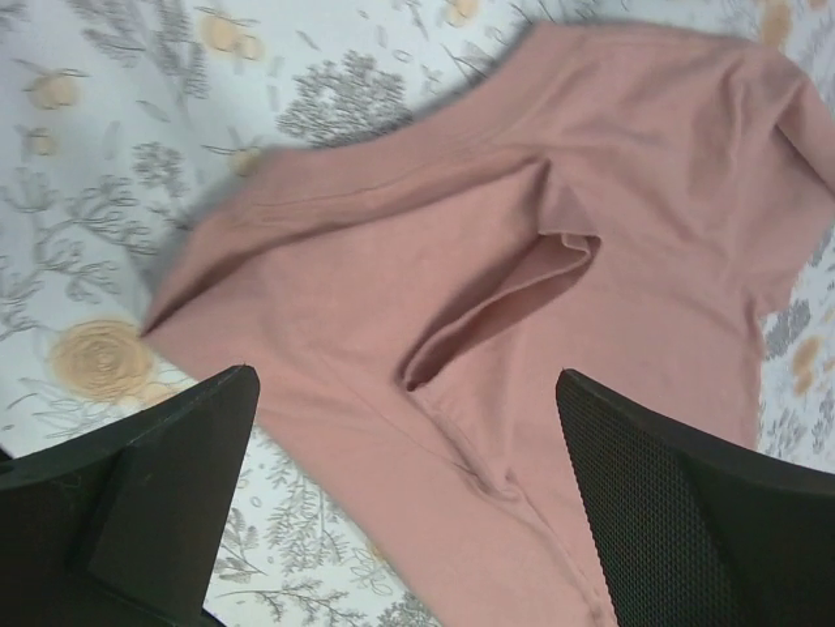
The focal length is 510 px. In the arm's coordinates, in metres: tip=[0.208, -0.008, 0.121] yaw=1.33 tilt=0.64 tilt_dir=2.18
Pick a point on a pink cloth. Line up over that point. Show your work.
Pink cloth: at (412, 342)
Going straight down, the gripper lands at: (303, 271)
Error right in the picture ≈ 0.058 m
Error up in the picture ≈ -0.049 m
Picture right, in the arm's axes = (cos(yaw), sin(yaw)) = (cos(1.33), sin(1.33)) = (0.238, 0.971)
Picture up, in the arm's axes = (-sin(yaw), cos(yaw)) = (-0.971, 0.238)
Move = error right × picture right + error up × picture up = 0.058 × (0.238, 0.971) + (-0.049) × (-0.971, 0.238) = (0.061, 0.045) m
Goal = tip + move = (0.208, -0.008) + (0.061, 0.045) = (0.269, 0.037) m
Length of the move = √(0.061² + 0.045²) = 0.076 m
Already lined up (within 0.02 m)? 0.076 ≥ 0.02, so no
